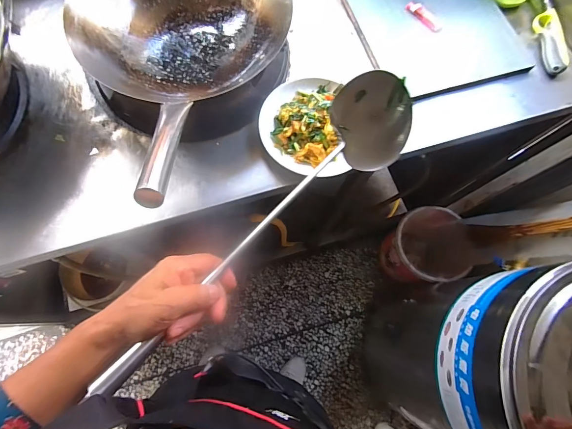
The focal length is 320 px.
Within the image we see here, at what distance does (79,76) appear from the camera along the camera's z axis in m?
0.557

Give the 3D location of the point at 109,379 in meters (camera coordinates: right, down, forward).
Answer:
(-0.158, 0.147, 0.278)

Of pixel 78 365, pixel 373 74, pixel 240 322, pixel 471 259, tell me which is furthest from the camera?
pixel 240 322

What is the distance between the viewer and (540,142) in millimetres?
799

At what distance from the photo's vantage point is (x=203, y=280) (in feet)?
1.054

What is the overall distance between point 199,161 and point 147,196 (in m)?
0.229

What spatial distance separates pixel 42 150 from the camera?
0.510 meters

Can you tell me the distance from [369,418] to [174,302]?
1.037 metres

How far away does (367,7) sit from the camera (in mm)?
634

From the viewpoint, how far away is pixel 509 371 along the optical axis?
1.600 ft

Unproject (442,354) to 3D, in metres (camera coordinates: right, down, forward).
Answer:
(0.297, 0.269, 0.637)

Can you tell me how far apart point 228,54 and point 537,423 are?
743 mm

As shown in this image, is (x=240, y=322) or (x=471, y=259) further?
(x=240, y=322)

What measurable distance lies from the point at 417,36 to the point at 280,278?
0.866 meters

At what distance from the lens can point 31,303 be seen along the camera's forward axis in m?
0.895

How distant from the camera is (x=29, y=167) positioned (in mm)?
502

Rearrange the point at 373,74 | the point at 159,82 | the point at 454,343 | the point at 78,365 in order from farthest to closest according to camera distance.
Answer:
the point at 454,343
the point at 159,82
the point at 373,74
the point at 78,365

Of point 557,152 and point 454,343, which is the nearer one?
point 454,343

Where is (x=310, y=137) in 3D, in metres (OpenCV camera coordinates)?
(0.039, -0.129, 0.543)

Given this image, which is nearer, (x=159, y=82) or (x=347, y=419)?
(x=159, y=82)

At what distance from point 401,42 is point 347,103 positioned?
31.0 cm

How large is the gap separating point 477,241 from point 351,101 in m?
0.743

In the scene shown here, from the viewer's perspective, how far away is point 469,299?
65.1 cm
